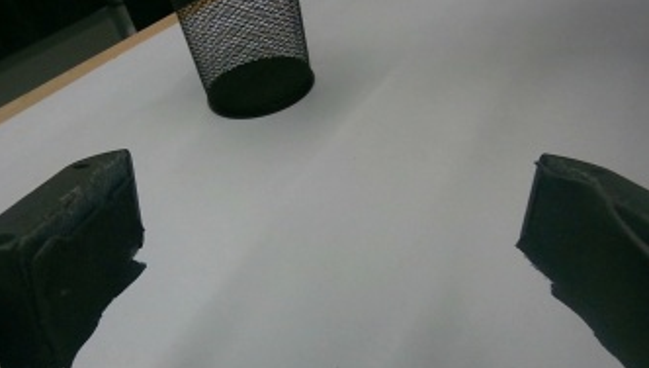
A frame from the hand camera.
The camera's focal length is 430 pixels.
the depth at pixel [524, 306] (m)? 0.160 meters.
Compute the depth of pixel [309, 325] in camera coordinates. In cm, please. 16.7 centimeters.
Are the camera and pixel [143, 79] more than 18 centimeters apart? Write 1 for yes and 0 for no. 1
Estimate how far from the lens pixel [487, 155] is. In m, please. 0.229 meters.
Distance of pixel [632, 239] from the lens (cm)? 6.9 centimeters.
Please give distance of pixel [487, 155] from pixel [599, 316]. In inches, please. 6.3 inches.
